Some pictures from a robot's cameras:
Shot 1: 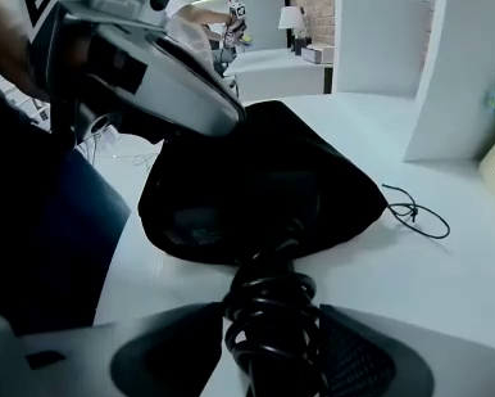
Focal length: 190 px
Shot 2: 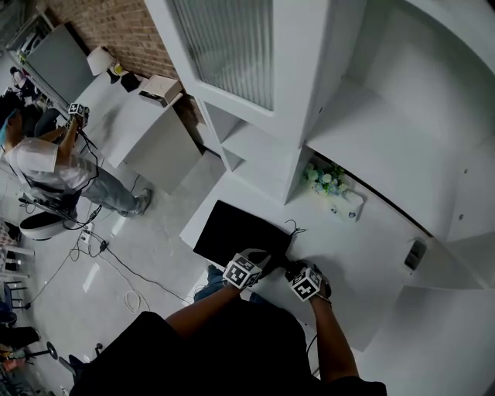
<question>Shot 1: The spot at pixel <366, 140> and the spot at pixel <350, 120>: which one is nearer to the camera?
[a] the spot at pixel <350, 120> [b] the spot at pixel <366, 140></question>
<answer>[b] the spot at pixel <366, 140></answer>
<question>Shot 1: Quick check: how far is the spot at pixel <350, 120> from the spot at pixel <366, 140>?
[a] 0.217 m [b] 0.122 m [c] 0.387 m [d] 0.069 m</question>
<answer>[d] 0.069 m</answer>
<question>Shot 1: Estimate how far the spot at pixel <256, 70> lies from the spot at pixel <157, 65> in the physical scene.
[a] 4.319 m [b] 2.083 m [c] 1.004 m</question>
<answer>[c] 1.004 m</answer>
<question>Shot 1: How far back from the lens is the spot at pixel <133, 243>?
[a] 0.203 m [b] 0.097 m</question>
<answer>[a] 0.203 m</answer>
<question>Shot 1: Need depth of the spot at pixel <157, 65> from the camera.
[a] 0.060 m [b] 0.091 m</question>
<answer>[b] 0.091 m</answer>
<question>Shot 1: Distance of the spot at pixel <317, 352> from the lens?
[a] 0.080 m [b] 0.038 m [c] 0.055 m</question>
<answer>[a] 0.080 m</answer>
